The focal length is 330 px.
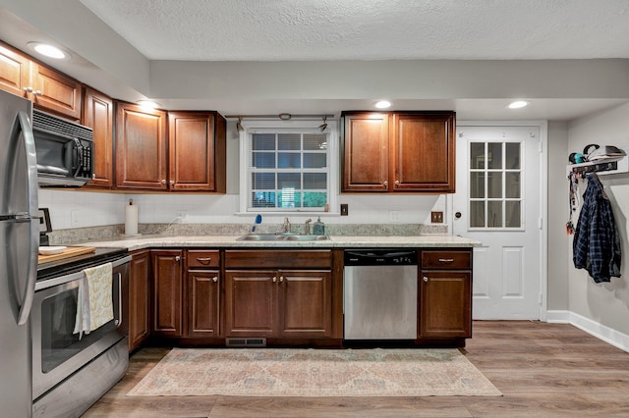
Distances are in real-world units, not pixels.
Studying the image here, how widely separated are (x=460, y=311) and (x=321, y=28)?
242 cm

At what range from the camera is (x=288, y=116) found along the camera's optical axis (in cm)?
325

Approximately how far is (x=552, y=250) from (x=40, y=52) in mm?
4603

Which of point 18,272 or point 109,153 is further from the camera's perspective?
point 109,153

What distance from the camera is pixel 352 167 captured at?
10.00 ft

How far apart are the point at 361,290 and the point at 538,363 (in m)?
1.43

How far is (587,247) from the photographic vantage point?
3012 mm

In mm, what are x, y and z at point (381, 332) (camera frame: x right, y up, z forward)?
(556, -1019, 2730)

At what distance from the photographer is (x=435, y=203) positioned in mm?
3445

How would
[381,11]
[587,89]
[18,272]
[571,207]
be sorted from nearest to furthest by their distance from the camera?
[18,272] < [381,11] < [587,89] < [571,207]

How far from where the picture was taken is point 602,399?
81.4 inches

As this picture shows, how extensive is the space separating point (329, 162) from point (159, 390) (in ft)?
7.94

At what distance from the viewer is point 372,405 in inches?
79.3

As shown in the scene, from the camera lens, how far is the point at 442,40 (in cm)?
241

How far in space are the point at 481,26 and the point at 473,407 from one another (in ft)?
8.01

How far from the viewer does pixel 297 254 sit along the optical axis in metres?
2.73

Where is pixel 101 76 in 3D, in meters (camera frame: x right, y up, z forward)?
(-1.49, 0.93, 2.31)

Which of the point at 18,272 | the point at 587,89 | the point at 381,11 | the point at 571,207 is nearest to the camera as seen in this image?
the point at 18,272

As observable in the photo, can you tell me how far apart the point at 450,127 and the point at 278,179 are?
1.75 m

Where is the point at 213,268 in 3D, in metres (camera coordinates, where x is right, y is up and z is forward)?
(-0.83, -0.49, 2.74)

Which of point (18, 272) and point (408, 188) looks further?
point (408, 188)

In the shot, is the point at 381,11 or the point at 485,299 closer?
the point at 381,11

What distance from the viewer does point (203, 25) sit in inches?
87.4
